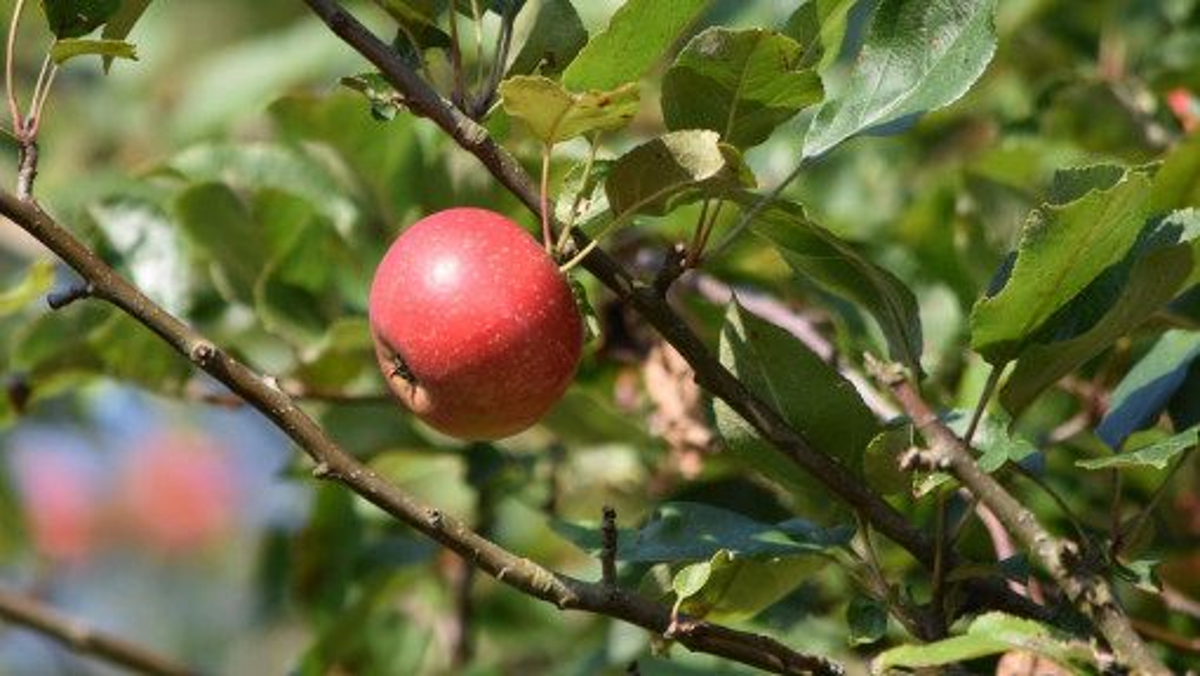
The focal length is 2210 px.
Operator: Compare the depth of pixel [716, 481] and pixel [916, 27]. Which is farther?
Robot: Pixel [716, 481].
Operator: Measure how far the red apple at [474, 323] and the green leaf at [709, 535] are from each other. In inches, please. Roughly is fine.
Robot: Around 4 inches.
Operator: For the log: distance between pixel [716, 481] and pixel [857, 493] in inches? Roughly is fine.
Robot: Around 10 inches.
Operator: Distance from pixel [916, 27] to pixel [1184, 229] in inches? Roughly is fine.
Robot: Around 4 inches.
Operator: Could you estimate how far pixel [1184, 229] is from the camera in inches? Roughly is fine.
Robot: Around 25 inches.
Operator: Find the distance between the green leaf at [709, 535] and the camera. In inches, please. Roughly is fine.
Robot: Around 27 inches.
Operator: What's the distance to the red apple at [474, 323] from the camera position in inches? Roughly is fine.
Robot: Around 25 inches.
